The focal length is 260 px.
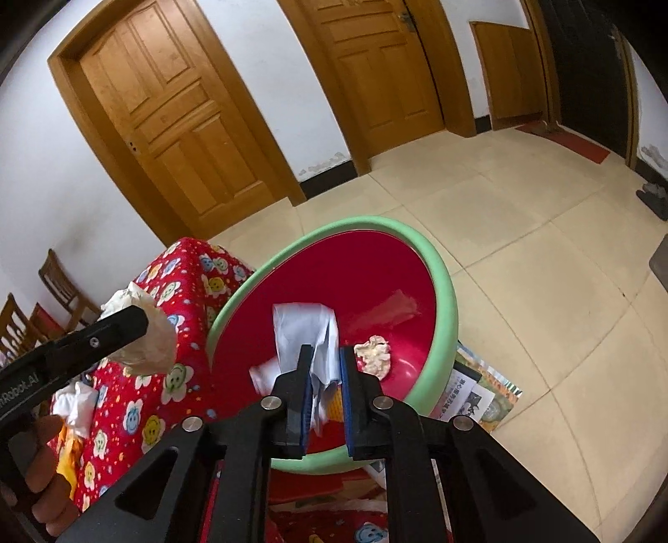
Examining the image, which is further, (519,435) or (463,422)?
(519,435)

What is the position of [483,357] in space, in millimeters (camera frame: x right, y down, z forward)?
(420, 192, 588)

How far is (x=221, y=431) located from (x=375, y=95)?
6.129 ft

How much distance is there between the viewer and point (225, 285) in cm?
43.3

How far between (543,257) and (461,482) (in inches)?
38.61

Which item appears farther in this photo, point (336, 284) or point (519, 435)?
point (519, 435)

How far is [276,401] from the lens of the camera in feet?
0.259

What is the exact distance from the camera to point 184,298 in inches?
10.17

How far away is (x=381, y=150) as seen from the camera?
163.1cm

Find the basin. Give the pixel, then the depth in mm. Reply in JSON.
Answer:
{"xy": [446, 283], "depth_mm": 165}

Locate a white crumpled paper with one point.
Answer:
[310, 334]

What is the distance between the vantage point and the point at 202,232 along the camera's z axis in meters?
1.704

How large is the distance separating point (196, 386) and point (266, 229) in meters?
1.416

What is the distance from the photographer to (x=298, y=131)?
1240 millimetres

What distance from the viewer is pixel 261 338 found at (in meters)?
0.314

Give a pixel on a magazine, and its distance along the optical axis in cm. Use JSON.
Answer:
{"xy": [479, 392], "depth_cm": 31.3}

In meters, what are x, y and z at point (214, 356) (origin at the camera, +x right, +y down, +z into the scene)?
(-0.116, 0.072, 0.239)

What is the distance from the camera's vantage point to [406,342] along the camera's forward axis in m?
0.382

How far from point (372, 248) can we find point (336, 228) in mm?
45

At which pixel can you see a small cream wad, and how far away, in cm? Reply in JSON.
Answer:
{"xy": [373, 354], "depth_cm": 39.7}

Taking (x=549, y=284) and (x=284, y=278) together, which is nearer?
(x=284, y=278)
